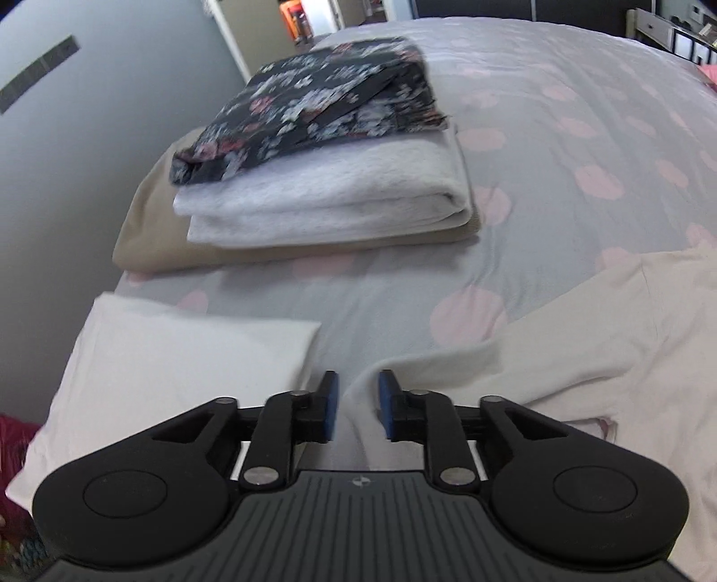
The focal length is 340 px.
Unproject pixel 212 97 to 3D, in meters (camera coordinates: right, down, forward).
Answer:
(-0.784, -1.067, 1.418)

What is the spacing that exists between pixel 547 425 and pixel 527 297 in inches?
9.40

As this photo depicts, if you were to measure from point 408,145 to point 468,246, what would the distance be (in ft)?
0.430

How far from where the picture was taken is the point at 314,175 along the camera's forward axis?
264 millimetres

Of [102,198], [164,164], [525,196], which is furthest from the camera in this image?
[102,198]

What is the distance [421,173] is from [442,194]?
2.6cm

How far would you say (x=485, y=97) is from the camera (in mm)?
512

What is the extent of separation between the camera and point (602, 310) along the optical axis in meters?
0.260

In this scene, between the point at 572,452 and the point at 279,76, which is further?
the point at 279,76

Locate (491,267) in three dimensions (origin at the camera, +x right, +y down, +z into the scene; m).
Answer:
(0.132, -0.031, 0.316)

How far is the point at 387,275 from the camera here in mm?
338

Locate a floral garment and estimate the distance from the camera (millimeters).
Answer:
(314, 112), 228 millimeters

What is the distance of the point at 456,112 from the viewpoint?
1.621 feet

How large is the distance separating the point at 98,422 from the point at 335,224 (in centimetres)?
28.0

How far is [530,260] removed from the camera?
0.310 m

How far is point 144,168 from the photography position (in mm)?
1178

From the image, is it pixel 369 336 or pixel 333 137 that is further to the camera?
pixel 369 336

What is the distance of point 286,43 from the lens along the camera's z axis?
1883 mm

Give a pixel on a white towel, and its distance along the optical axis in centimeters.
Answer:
(323, 202), 27.3 centimeters
